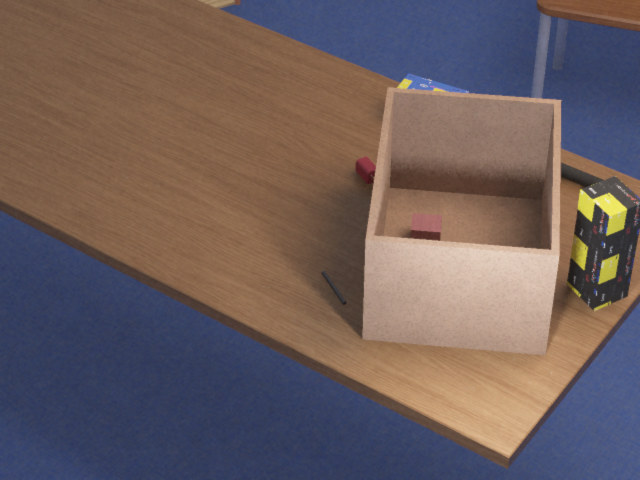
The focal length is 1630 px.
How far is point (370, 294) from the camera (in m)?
2.62
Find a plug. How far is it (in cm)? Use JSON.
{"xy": [366, 169], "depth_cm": 296.7}
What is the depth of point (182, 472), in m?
3.52
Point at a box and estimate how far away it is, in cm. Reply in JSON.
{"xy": [604, 243], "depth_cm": 263.8}
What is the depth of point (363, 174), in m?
2.98
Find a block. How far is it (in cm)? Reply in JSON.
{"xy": [426, 226], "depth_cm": 283.4}
